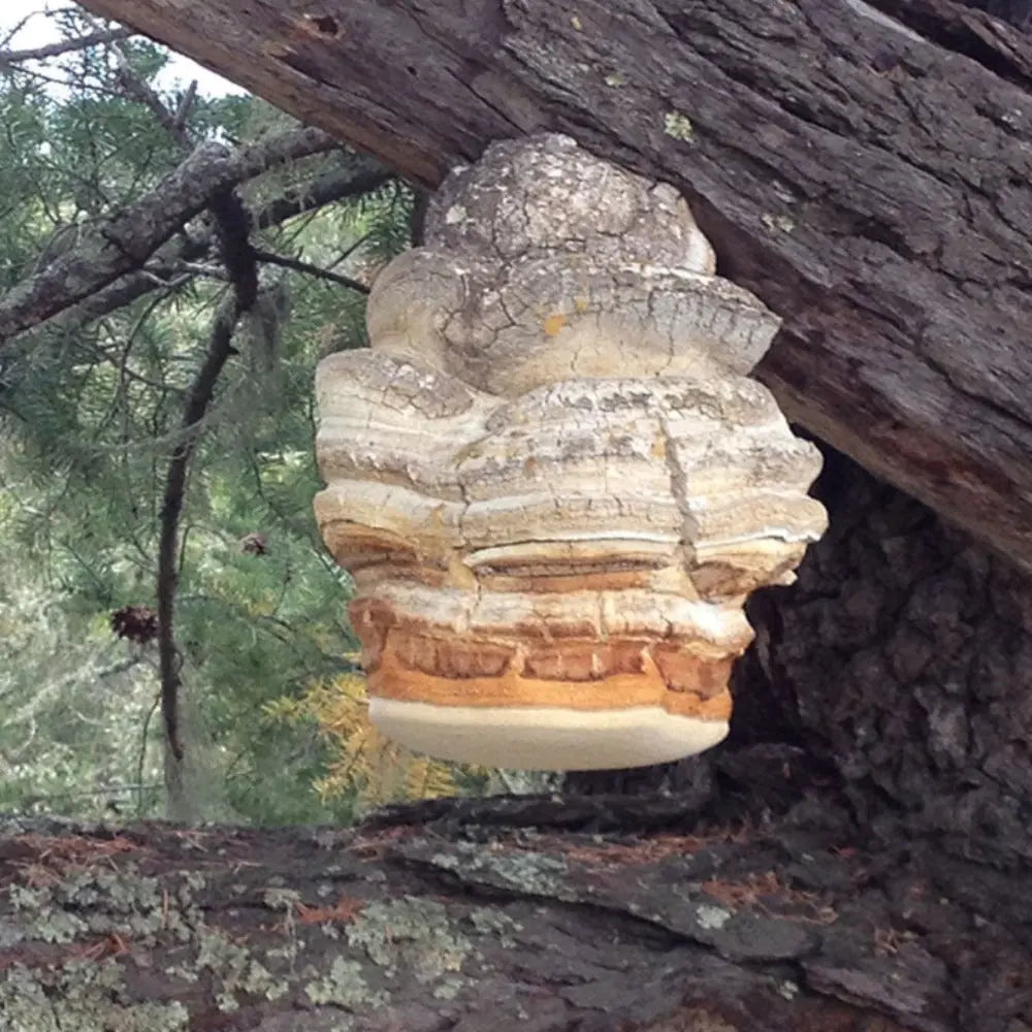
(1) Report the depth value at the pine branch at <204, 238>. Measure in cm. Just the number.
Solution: 167.2
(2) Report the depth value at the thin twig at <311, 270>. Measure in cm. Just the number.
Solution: 156.3
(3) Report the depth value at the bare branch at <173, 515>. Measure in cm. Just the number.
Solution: 166.2
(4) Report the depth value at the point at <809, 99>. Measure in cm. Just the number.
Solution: 106.5
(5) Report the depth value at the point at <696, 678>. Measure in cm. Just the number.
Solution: 96.7
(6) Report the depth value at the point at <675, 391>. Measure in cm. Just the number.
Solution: 97.3
